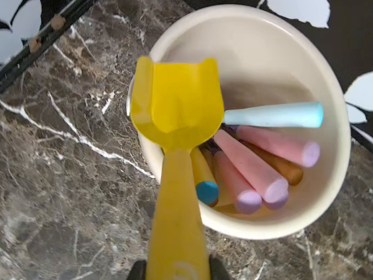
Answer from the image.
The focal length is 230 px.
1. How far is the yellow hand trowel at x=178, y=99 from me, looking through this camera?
173 millimetres
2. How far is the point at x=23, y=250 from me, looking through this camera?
300 millimetres
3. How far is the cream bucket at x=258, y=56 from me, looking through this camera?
283 millimetres
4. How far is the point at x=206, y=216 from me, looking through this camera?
187 millimetres
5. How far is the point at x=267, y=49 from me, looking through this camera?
271 millimetres
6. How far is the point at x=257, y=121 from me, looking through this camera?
262 millimetres
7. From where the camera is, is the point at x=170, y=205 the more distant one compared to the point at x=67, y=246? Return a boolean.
false
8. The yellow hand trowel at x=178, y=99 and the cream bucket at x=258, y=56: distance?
158 millimetres
